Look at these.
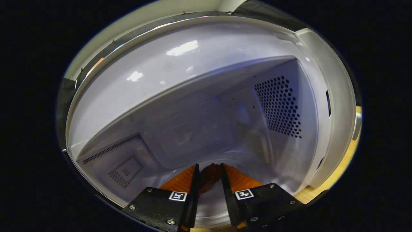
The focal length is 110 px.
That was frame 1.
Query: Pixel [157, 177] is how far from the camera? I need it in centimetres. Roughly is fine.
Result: 24
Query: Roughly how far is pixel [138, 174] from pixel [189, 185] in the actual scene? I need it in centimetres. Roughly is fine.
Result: 23
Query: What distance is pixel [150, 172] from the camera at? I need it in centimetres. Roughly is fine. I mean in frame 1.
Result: 23
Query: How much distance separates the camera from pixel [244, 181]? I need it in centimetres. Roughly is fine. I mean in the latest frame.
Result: 8
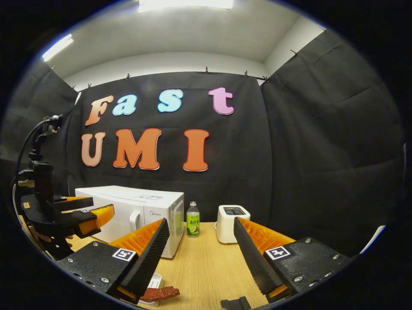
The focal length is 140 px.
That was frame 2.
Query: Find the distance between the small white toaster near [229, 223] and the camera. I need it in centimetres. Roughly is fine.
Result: 51
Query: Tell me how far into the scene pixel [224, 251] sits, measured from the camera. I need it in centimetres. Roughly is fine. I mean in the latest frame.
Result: 44
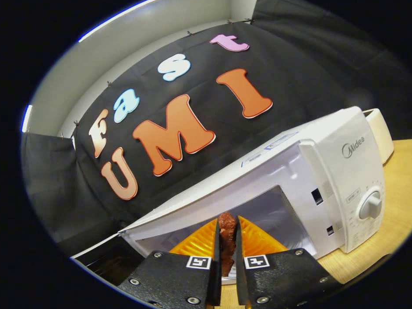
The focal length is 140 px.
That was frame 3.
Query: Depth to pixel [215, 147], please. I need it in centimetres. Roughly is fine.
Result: 60
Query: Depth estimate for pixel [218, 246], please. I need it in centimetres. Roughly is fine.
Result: 8
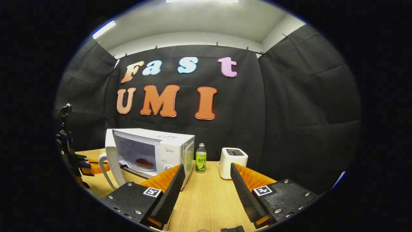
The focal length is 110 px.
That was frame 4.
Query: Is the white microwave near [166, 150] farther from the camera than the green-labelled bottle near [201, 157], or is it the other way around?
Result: green-labelled bottle
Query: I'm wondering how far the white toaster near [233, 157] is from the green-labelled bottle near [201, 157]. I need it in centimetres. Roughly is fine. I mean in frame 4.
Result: 20
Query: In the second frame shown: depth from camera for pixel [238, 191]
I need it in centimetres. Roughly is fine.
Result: 87
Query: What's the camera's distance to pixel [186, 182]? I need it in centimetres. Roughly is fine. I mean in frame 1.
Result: 9
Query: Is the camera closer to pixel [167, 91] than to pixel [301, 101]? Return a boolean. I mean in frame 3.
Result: false
